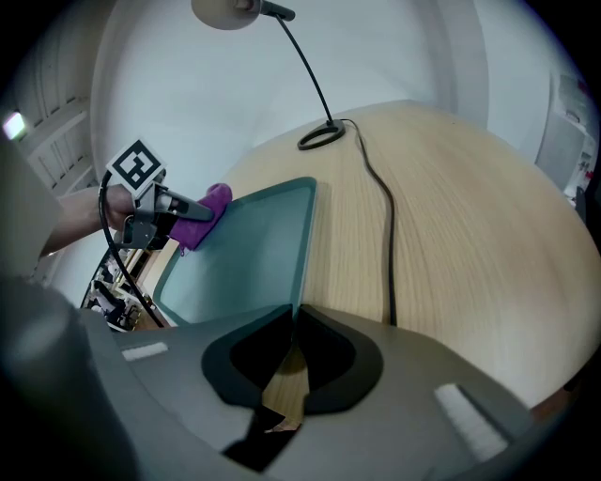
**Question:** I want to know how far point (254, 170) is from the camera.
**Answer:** Approximately 40.8 cm.

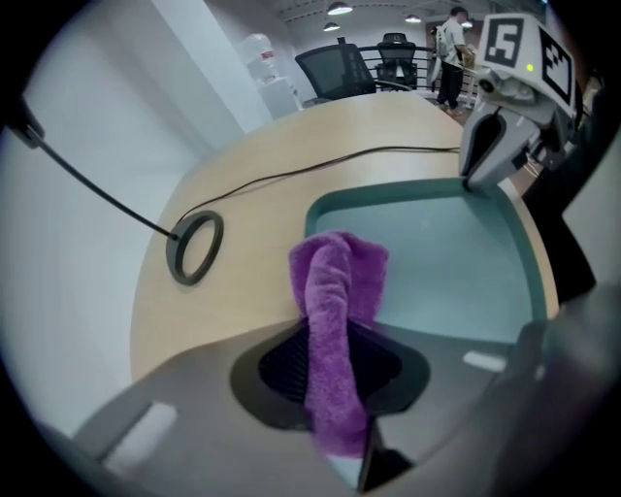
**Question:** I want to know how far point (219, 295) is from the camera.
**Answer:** Approximately 16.2 cm.

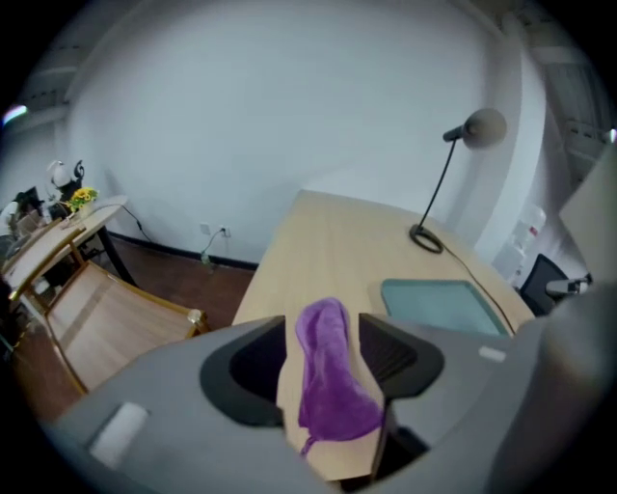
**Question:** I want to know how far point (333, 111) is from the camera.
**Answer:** Approximately 53.7 cm.

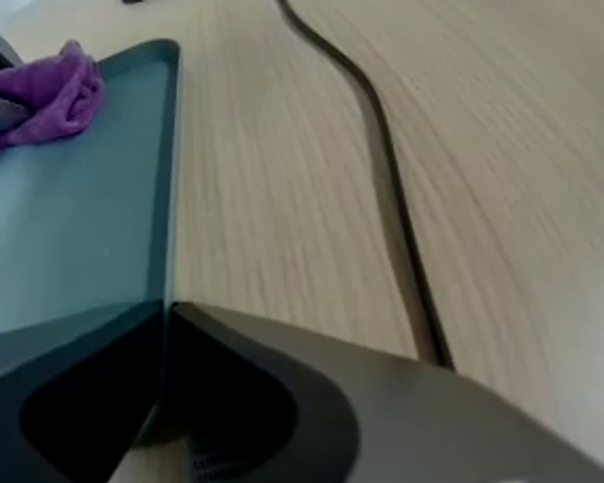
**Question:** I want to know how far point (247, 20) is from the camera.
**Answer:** Approximately 20.3 cm.

